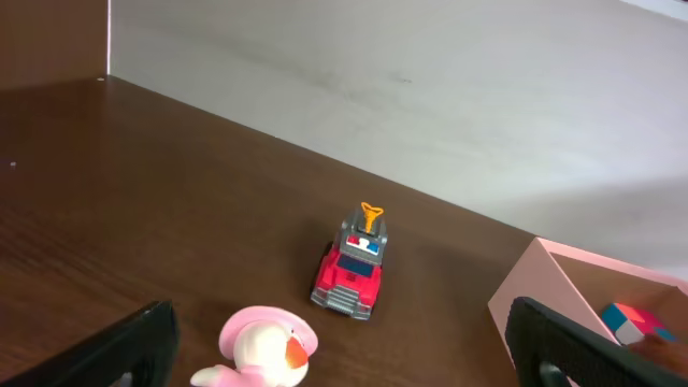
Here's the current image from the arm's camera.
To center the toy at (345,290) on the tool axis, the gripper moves 0.001 metres to the right and 0.139 metres down.
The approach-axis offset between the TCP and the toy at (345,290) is 0.168 metres.
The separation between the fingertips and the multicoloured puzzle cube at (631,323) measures 0.417 metres.
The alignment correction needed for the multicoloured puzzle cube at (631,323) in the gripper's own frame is 0.302 metres to the right and 0.209 metres down.
